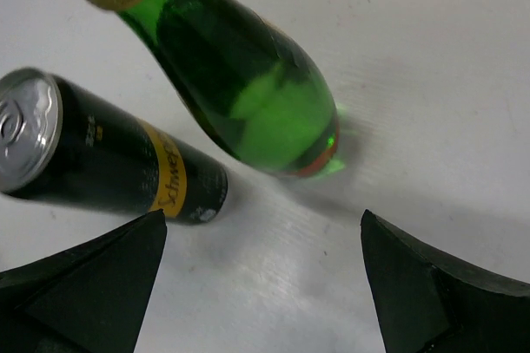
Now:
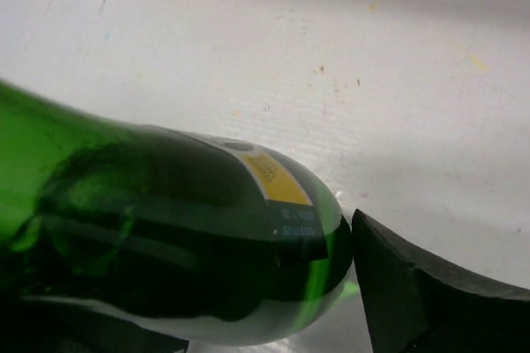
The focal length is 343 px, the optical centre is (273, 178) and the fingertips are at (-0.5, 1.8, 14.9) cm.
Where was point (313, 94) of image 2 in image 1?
[331, 9]
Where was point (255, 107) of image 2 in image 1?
[285, 18]
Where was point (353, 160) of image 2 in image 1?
[357, 62]
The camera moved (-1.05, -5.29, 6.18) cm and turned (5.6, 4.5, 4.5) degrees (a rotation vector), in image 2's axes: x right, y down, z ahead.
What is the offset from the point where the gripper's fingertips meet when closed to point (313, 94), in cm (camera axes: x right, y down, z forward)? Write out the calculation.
Same point in image 1: (331, 9)
Lens distortion: small
Without the rotation = (331, 9) rotated by (-5.6, -4.5, -4.5) degrees = (290, 47)
Disparity in y = 47 − 94 = -47 px
Pixels from centre = 47 − 178 = -131 px
Depth = (focal length × move down − pixels from centre × move ahead) / disparity = (343 × (-5.29) − (-131) × 6.18) / (-47) = (-1814.47 − (-809.58)) / (-47) = -1004.89 / (-47) = 21.4 cm
Right of the camera = (x − centre x) × depth / focal length = (313 − 273) × 21.4 / 343 = 2.5 cm
Down from the camera = (y − centre y) × depth / focal length = (94 − 178) × 21.4 / 343 = -5.2 cm
Offset = (right, down, depth) − fingertips = (2.5, -5.2, 21.4) − (-0.5, 1.8, 14.9) = (3.0, -7.0, 6.5) cm
If I closed now, would that point be between the fingertips? no
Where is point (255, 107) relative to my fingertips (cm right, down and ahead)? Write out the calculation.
Same point in image 1: (285, 18)
Lens distortion: small
Without the rotation = (285, 18) rotated by (-5.6, -4.5, -4.5) degrees = (247, 58)
Disparity in y = 58 − 107 = -49 px
Pixels from centre = 58 − 178 = -120 px
Depth = (focal length × move down − pixels from centre × move ahead) / disparity = (343 × (-5.29) − (-120) × 6.18) / (-49) = (-1814.47 − (-741.6)) / (-49) = -1072.87 / (-49) = 21.9 cm
Right of the camera = (x − centre x) × depth / focal length = (255 − 273) × 21.9 / 343 = -1.1 cm
Down from the camera = (y − centre y) × depth / focal length = (107 − 178) × 21.9 / 343 = -4.5 cm
Offset = (right, down, depth) − fingertips = (-1.1, -4.5, 21.9) − (-0.5, 1.8, 14.9) = (-0.6, -6.3, 7.0) cm
If I closed now, would that point be between the fingertips? no
